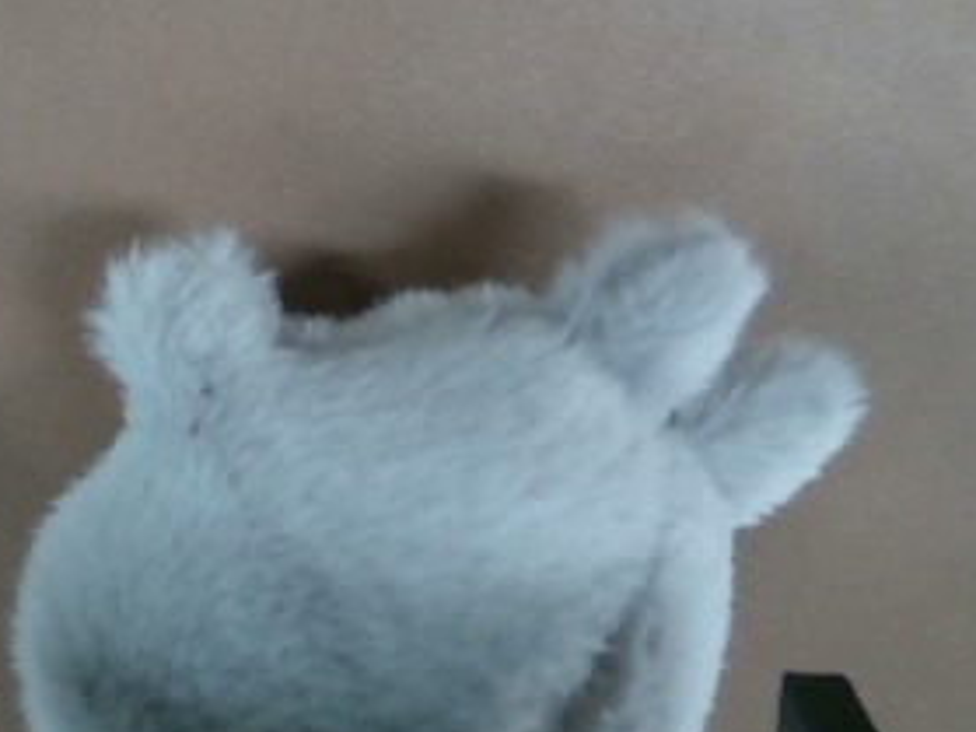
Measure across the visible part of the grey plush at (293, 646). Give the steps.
Physical size: about 8.2 cm
Endpoints: (16, 657), (729, 631)
Size in pixels = sqrt((729 - 16)^2 + (657 - 631)^2) = 713 px
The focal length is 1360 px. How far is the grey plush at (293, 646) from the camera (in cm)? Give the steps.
Depth = focal length * physical size / size in pixels = 1360 * 8.2 / 713 = 15.6 cm
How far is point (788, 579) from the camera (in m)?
0.224
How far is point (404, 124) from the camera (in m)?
0.194
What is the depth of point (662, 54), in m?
0.199
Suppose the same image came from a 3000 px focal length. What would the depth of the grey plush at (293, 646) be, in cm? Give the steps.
Depth = focal length * physical size / size in pixels = 3000 * 8.2 / 713 = 34.5 cm
